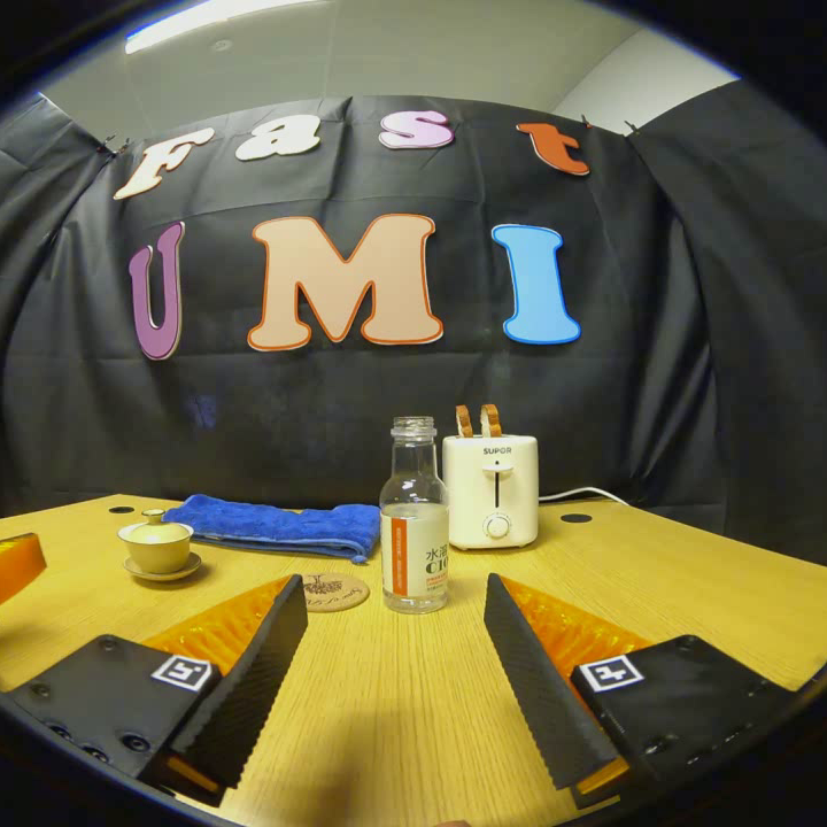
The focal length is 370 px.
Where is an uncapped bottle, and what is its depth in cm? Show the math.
Location: (414, 517)
Edges: (380, 515), (447, 514)
Size in pixels = sqrt((447 - 380)^2 + (515 - 514)^2) = 67 px
Actual size ≈ 5.9 cm
Distance = focal length * actual size / size in pixels = 370 * 5.9 / 67 = 32.6 cm
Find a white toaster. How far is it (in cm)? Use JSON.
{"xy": [491, 491], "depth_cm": 46.5}
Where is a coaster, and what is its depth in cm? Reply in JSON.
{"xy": [334, 593], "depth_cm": 34.8}
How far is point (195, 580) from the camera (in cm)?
34.8
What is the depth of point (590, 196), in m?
0.67
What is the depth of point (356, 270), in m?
0.66
